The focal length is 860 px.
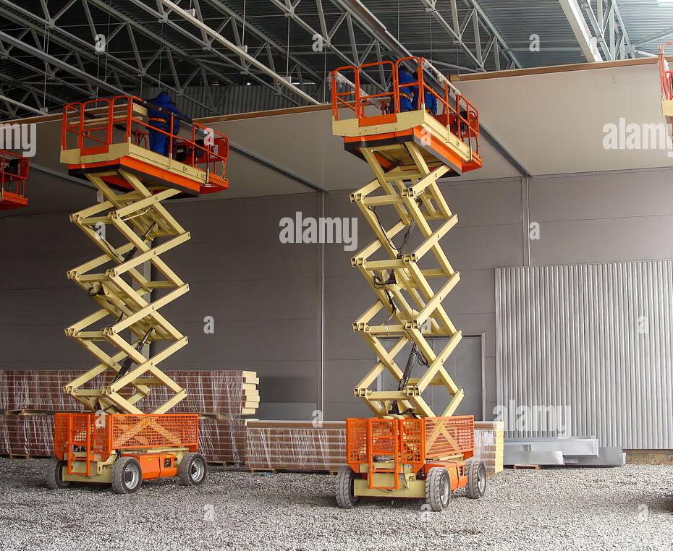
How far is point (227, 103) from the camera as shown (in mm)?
28228

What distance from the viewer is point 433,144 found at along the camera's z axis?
14.5m

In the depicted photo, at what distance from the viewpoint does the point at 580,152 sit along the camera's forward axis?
2099cm

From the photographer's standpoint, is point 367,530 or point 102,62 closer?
point 367,530

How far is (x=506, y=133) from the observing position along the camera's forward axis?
19472mm

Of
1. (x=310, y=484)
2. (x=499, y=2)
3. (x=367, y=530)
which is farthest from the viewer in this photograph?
(x=499, y=2)

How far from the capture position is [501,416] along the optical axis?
2316cm

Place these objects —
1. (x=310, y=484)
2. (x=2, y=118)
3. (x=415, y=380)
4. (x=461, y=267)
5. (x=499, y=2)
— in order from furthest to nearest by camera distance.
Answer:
(x=2, y=118), (x=461, y=267), (x=499, y=2), (x=310, y=484), (x=415, y=380)

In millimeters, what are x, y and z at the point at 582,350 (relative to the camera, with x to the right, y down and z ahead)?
(6376, 1937, 22537)

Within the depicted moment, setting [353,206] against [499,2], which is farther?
[353,206]

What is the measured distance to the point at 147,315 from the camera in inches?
685

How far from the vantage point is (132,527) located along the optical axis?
1155 centimetres

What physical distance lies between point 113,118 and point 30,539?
850cm

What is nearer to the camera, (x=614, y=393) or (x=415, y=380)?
(x=415, y=380)

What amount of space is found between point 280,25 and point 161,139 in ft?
22.9

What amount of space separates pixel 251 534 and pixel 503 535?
3160mm

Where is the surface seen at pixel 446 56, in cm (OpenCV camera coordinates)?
(313, -624, 2453)

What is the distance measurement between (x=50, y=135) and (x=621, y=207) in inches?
573

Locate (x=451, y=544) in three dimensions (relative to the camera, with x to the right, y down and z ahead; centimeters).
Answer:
(137, 319, 1031)

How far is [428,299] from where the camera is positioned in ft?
50.1

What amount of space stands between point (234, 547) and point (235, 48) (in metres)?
10.3

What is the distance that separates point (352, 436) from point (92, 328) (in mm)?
20300

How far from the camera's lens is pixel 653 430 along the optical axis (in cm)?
2156
